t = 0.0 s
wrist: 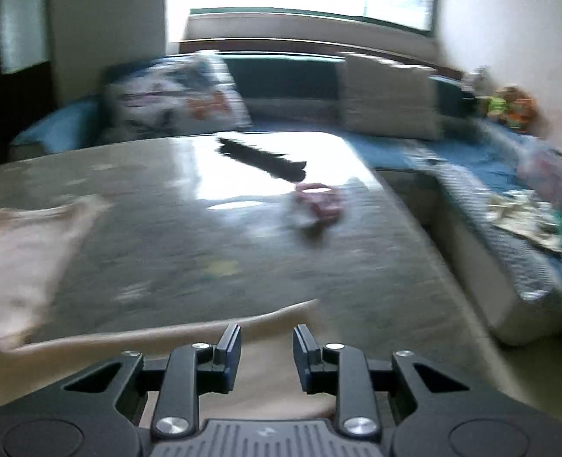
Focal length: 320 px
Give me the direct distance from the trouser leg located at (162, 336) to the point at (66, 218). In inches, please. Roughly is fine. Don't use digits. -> Eight inches.
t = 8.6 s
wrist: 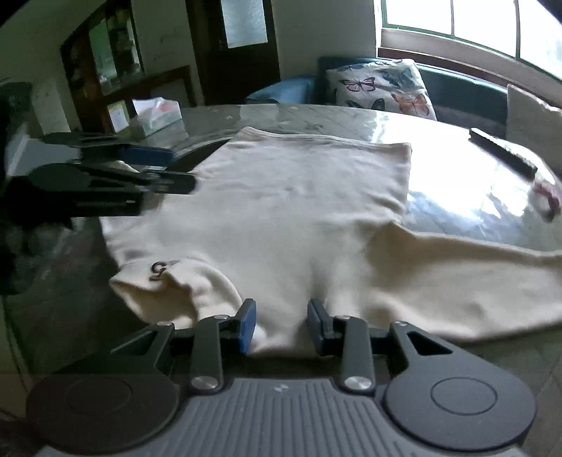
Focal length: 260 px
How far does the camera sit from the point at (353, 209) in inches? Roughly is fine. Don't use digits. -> Ten inches.
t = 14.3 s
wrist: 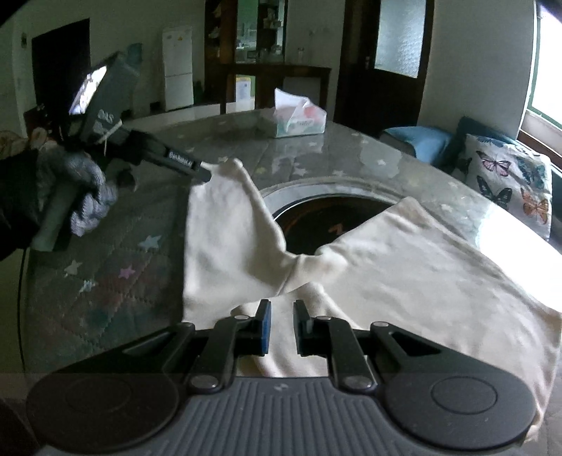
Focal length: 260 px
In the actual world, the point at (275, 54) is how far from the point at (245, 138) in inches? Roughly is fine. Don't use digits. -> One hundred eight inches.
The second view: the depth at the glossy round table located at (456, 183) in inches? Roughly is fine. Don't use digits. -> Eleven inches.
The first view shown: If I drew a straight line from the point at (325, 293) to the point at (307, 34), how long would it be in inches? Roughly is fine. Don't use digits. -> Eighty-seven inches.
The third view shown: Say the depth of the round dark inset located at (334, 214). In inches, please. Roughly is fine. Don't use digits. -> Twelve inches.
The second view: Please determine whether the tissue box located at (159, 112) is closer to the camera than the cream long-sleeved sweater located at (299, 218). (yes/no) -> No.
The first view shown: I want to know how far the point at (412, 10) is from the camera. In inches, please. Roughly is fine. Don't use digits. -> Seventy-seven inches.
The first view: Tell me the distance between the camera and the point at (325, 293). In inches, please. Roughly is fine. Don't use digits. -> Nine inches.
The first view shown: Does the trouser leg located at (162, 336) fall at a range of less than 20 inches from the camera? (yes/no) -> Yes.
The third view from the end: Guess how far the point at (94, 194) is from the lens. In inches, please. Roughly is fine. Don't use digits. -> Thirteen inches.
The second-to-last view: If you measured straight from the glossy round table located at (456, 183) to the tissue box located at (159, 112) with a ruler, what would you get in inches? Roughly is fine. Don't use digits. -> Twenty-six inches.
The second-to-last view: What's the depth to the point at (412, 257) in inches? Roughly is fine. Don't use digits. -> Eight inches.
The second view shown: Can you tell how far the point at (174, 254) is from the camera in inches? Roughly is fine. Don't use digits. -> Nine inches.
